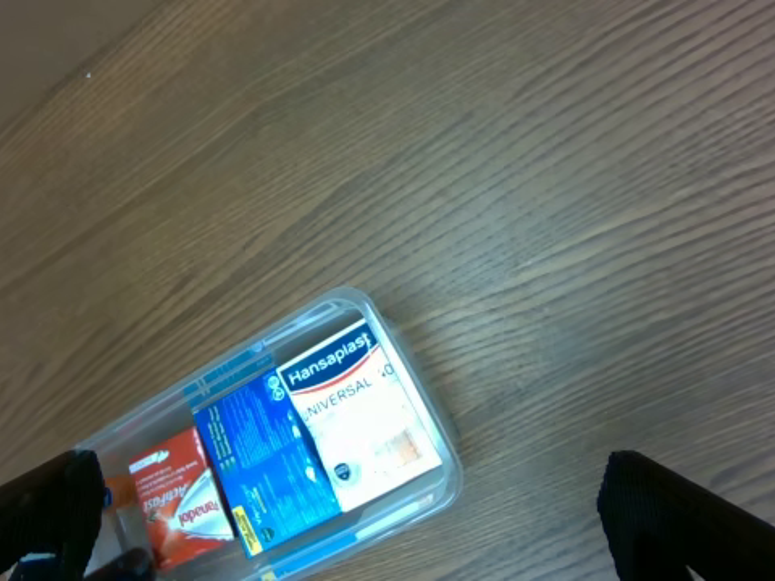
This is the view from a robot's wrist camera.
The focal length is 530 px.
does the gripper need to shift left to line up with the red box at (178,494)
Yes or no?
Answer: yes
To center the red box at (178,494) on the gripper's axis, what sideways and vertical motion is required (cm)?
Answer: You'd move 13 cm left and 23 cm down.
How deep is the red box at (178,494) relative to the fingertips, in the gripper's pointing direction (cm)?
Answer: Around 22 cm forward.
